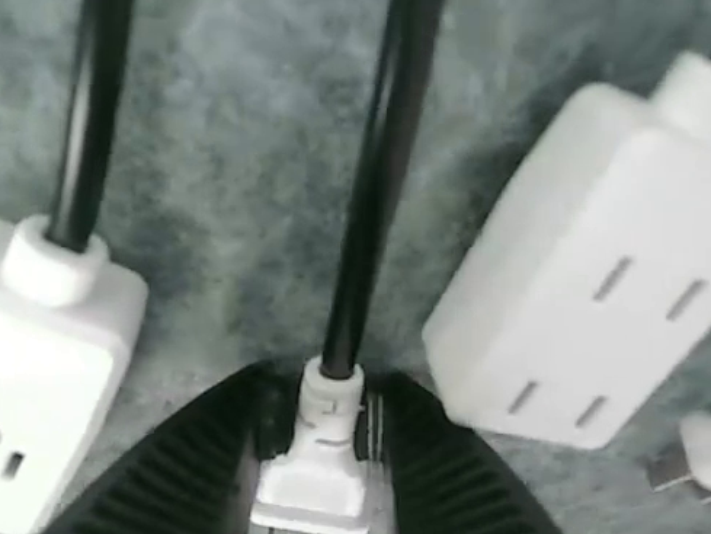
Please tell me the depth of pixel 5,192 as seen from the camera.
10.2 centimetres

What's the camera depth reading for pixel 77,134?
8.5 centimetres

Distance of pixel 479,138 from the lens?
10.0 centimetres

